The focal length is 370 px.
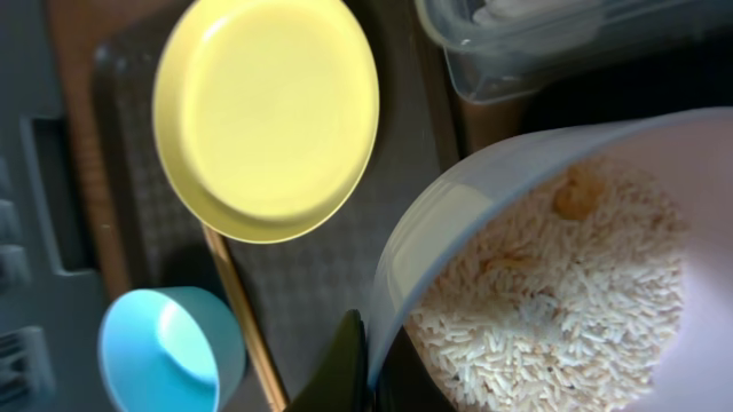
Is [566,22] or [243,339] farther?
[243,339]

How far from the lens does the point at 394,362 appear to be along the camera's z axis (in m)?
0.066

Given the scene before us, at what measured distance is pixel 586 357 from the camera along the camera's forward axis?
128 millimetres

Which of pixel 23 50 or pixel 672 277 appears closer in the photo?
pixel 672 277

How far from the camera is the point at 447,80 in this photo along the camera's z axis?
0.228m

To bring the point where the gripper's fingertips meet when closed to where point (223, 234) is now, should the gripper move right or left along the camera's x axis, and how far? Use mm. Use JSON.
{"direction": "left", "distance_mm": 103}

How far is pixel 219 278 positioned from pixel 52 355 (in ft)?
0.527

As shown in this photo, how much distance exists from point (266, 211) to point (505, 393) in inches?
8.09

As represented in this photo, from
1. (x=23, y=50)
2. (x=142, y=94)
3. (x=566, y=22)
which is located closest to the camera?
(x=566, y=22)

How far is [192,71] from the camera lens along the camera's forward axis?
0.287 meters

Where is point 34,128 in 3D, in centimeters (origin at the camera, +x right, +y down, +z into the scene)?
(-30.1, -6.9, 33.7)

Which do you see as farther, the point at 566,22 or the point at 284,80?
the point at 284,80

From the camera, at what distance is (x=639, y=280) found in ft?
0.406

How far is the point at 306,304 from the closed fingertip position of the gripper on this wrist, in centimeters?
19.4

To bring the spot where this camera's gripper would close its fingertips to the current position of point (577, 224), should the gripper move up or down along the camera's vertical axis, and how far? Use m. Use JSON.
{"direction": "up", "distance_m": 0.028}

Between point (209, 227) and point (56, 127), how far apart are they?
0.202m

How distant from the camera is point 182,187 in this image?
0.290 metres

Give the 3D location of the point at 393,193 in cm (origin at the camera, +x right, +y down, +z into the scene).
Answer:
(2.0, -0.7, 24.7)

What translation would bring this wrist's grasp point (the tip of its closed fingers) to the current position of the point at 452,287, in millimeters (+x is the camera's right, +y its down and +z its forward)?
(30, -7, 30)

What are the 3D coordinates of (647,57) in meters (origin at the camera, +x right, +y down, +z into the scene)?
(0.141, -0.072, 0.182)

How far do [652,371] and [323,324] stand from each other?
0.200 m

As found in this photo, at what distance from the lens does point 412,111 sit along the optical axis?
0.237 meters

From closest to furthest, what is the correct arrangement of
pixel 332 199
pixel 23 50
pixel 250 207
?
pixel 332 199 → pixel 250 207 → pixel 23 50

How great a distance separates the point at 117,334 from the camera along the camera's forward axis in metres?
0.297

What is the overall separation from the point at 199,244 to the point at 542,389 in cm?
27.2

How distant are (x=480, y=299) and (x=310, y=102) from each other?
18.4 centimetres

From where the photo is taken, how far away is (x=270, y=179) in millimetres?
277
